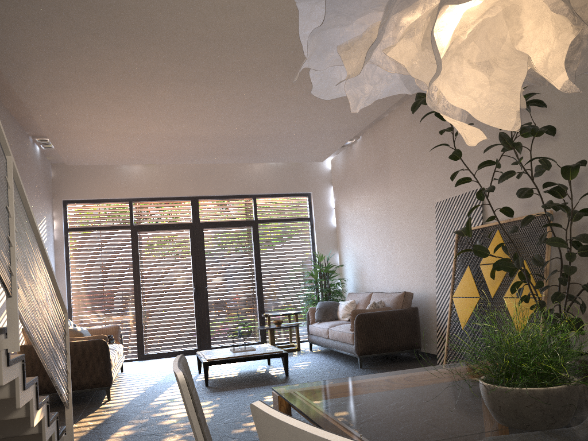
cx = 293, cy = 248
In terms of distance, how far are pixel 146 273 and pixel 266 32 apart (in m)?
5.75

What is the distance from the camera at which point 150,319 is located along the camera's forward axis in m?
9.18

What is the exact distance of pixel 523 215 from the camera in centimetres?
497

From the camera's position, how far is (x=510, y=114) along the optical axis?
123 centimetres

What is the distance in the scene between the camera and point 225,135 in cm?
762

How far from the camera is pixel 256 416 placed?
34.4 inches

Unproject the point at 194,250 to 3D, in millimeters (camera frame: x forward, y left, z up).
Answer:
(9432, 1837, -30)

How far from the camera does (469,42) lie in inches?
46.6

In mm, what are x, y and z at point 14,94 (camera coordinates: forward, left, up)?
(5841, 3216, 1769)

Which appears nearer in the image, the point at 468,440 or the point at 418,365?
the point at 468,440

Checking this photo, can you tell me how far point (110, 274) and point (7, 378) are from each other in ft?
22.3

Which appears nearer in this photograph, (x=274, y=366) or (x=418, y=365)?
(x=418, y=365)

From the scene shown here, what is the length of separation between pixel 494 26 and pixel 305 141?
7.20 meters

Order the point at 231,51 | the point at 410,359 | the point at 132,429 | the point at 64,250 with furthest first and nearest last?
the point at 64,250, the point at 410,359, the point at 231,51, the point at 132,429

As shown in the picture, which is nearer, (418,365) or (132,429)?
(132,429)

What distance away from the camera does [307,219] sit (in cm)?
1006

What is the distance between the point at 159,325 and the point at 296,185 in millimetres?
3680

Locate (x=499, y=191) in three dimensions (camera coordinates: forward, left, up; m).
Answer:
(5.29, -2.14, 0.59)

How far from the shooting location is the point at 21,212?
9.17ft

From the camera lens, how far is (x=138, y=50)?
4778mm

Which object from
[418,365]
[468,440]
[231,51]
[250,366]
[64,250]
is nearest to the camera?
[468,440]

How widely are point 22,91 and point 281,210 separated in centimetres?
533

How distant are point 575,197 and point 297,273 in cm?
616
